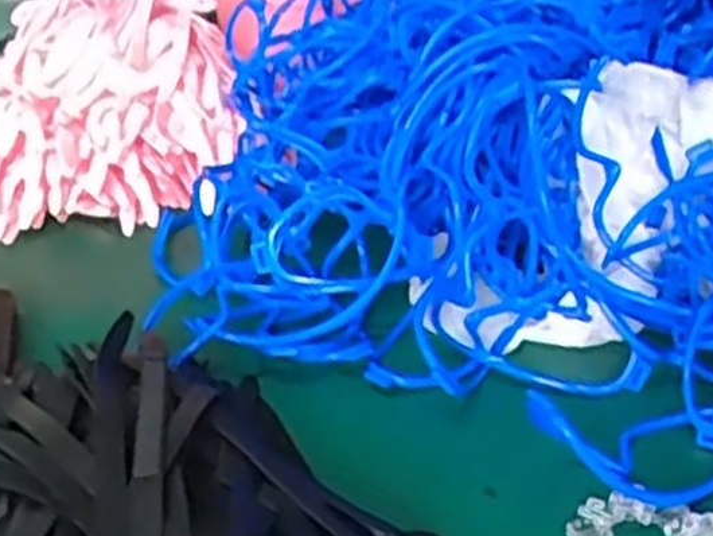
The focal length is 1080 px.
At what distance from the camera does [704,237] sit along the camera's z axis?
661 mm

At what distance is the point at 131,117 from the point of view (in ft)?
2.796

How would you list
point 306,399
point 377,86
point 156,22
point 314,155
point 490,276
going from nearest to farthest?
point 306,399 < point 490,276 < point 314,155 < point 377,86 < point 156,22

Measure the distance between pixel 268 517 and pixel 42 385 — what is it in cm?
15.6

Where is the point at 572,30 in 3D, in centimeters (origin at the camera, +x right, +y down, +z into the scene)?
(14.2, -15.5, 71.1)

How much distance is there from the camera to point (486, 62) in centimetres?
70.3

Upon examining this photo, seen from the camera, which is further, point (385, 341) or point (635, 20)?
point (635, 20)

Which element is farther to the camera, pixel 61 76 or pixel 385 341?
pixel 61 76

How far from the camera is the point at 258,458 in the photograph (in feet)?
1.670

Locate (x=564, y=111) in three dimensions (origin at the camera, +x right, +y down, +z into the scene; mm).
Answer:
(130, -97, 672)

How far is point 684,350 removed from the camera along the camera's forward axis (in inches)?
25.08

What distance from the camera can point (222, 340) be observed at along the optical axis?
64.8cm

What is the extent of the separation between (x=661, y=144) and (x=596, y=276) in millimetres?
101

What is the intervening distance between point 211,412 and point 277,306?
18.8 cm

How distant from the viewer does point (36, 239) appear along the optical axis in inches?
33.06

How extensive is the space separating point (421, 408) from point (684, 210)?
21.5 centimetres

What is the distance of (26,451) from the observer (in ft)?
1.610

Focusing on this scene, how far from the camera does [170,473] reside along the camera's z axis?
456 mm

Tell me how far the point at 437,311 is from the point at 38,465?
295 mm

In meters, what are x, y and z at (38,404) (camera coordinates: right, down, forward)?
(-0.154, 0.067, 0.533)

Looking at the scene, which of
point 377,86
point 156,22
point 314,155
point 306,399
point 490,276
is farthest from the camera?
point 156,22

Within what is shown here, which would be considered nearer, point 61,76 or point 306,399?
point 306,399

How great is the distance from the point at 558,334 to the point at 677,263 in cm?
8.5
